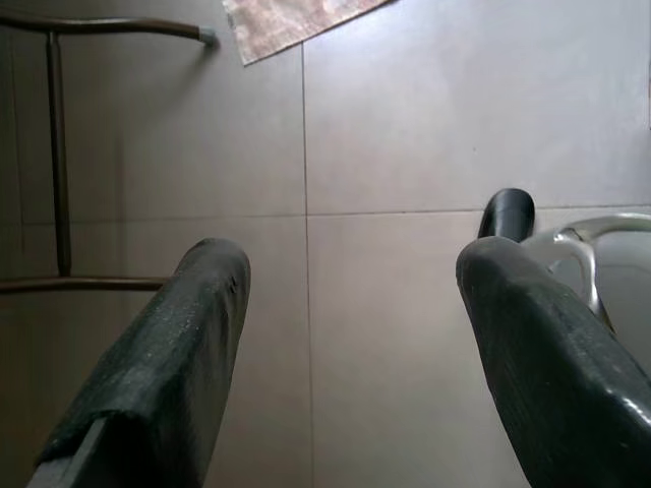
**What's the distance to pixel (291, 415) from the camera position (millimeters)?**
713 millimeters

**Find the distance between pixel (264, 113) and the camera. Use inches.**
27.2 inches

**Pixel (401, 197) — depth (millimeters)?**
652 millimeters

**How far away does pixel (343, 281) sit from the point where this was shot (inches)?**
26.8 inches

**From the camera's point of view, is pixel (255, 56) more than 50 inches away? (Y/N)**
N

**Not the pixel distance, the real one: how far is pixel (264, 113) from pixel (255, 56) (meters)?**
0.096 meters

